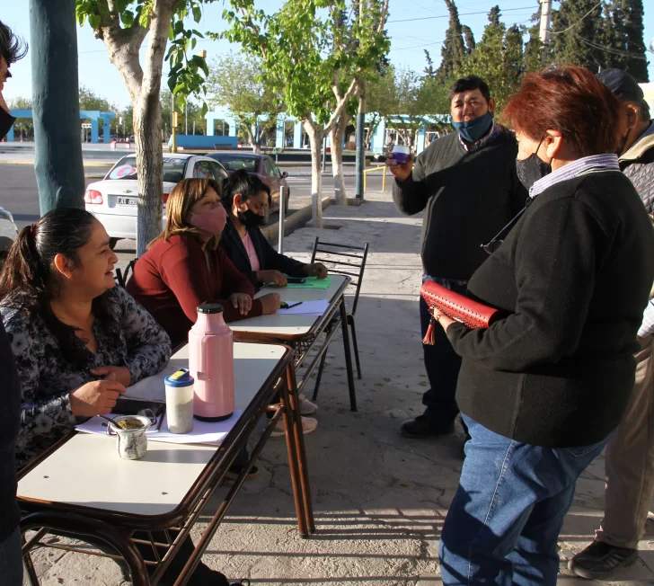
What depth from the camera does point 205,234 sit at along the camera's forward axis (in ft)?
10.4

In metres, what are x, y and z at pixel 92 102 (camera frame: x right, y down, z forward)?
(-26.97, -22.00, 73.62)

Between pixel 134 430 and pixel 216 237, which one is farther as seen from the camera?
pixel 216 237

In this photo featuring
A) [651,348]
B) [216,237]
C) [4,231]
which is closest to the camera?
[651,348]

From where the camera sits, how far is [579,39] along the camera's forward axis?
145 ft

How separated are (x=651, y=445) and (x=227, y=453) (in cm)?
169

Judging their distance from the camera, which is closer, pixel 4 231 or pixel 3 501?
pixel 3 501

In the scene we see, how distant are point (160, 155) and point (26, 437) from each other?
2.69m

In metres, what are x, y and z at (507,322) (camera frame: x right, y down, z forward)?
(0.46, 0.07, 1.63)

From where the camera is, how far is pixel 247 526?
2873mm

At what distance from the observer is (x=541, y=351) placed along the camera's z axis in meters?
1.57

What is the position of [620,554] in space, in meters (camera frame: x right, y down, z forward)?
(1.18, 1.06, 2.57)

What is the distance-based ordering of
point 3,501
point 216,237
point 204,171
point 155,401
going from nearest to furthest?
point 3,501, point 155,401, point 216,237, point 204,171

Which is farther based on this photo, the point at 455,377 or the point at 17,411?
the point at 455,377

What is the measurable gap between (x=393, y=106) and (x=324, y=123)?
2896 cm

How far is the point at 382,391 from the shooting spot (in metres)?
4.54

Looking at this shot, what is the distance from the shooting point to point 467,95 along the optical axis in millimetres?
3445

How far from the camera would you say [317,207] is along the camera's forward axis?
12.6 m

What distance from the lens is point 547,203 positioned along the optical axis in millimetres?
1578

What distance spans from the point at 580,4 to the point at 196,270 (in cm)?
5056

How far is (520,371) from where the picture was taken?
1.68 metres

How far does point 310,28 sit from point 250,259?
8234 mm

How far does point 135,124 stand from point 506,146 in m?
2.31
